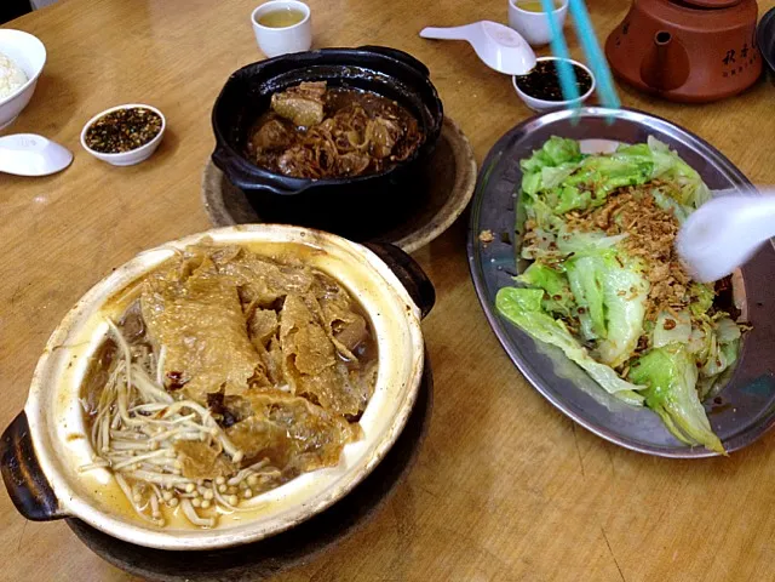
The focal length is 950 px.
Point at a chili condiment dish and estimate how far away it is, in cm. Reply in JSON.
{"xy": [131, 153], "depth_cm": 79.3}
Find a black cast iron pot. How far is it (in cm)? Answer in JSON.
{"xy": [328, 194], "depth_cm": 64.9}
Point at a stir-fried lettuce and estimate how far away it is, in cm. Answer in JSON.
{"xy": [620, 280], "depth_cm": 66.8}
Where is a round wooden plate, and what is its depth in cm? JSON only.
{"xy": [418, 222], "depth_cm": 70.0}
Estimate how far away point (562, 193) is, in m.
0.73
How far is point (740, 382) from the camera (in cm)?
63.5
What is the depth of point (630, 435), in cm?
61.3
